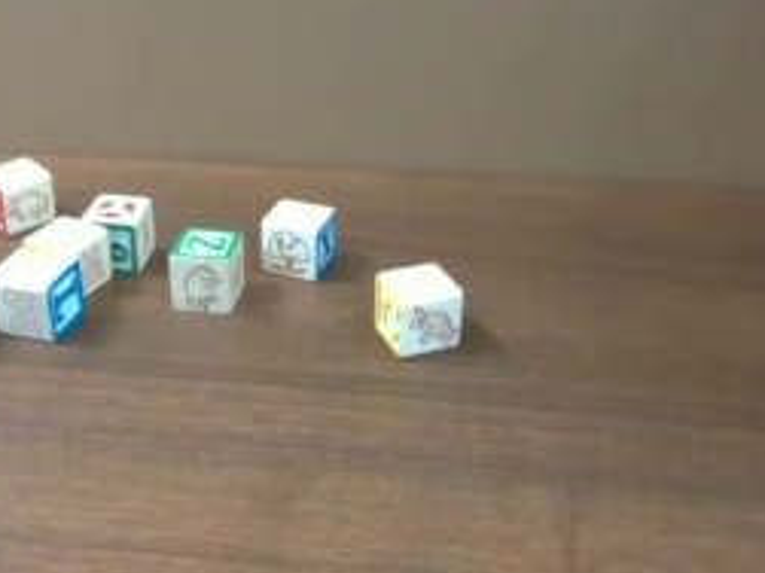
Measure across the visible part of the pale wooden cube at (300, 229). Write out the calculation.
Real size ≈ 3.9 cm
Endpoints: (300, 202), (300, 278)
Apparent size = 278 - 202 = 76 px
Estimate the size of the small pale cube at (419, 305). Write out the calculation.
Real size ≈ 3.9 cm
Endpoints: (419, 266), (419, 352)
Apparent size = 352 - 266 = 86 px
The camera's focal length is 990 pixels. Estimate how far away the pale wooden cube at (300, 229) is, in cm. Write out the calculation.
Depth = focal length × real size / apparent size = 990 × 3.9 / 76 = 50.8 cm
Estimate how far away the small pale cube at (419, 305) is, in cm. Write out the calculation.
Depth = focal length × real size / apparent size = 990 × 3.9 / 86 = 44.9 cm
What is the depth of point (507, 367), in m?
0.44
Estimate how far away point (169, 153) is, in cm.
64.7
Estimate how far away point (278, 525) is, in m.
0.35
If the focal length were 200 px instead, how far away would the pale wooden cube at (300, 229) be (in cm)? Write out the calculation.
Depth = focal length × real size / apparent size = 200 × 3.9 / 76 = 10.3 cm
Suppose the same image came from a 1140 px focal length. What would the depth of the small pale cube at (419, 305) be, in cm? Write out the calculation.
Depth = focal length × real size / apparent size = 1140 × 3.9 / 86 = 51.7 cm
